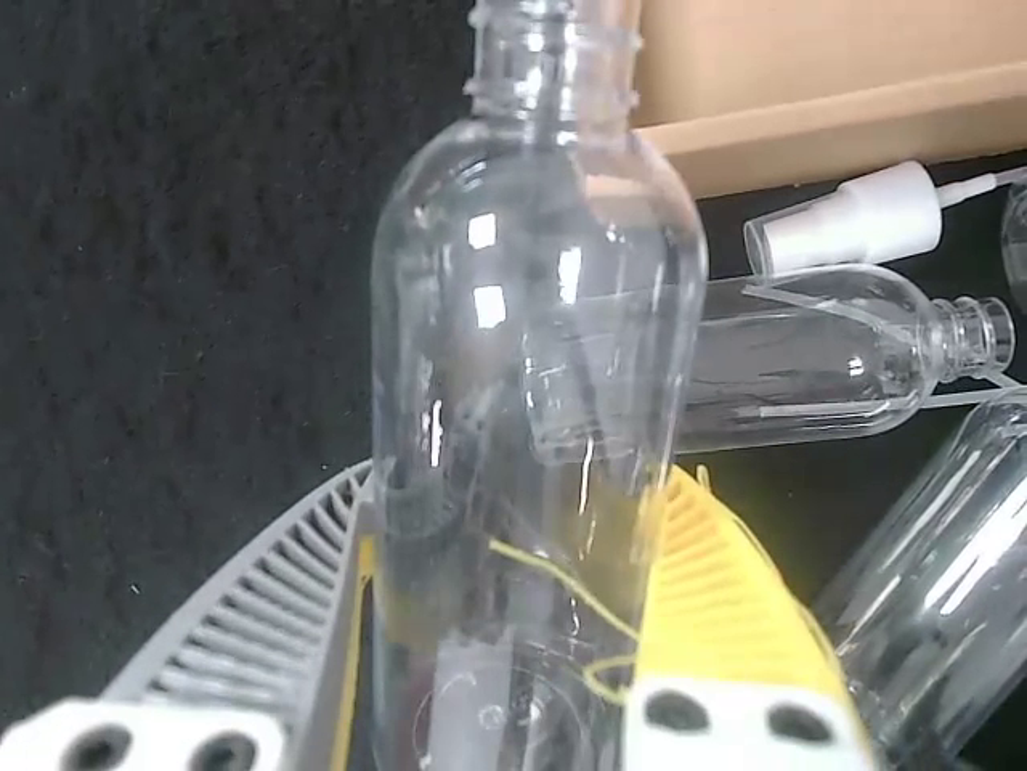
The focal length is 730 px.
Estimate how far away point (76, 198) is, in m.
0.25
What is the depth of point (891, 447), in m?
0.19
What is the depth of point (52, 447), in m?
0.25
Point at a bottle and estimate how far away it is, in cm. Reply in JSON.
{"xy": [836, 352], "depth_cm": 17.5}
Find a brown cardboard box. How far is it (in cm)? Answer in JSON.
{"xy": [764, 92], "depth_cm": 20.1}
